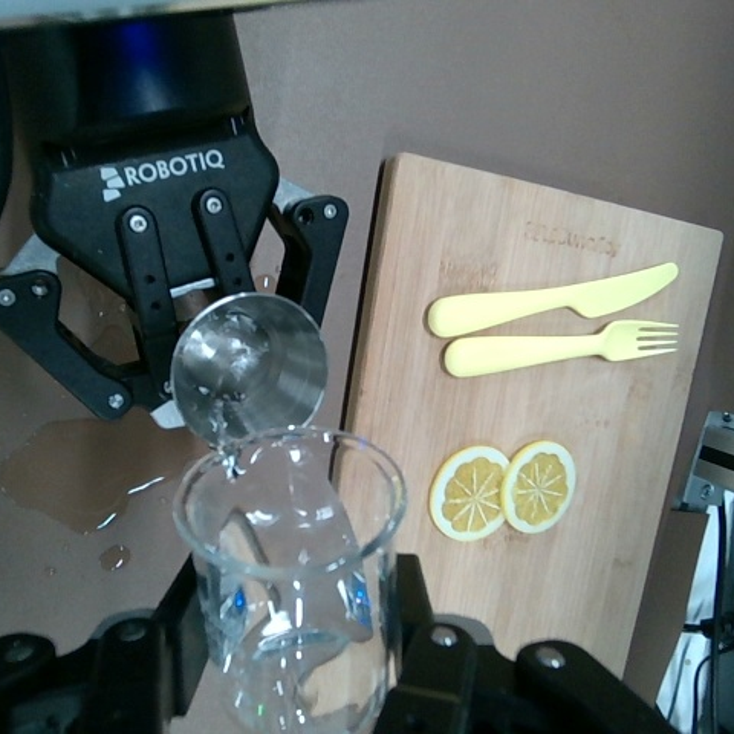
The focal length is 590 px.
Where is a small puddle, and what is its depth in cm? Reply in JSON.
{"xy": [83, 474], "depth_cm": 29.5}
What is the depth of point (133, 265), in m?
0.17
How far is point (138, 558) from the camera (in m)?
0.31
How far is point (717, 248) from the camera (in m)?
0.38
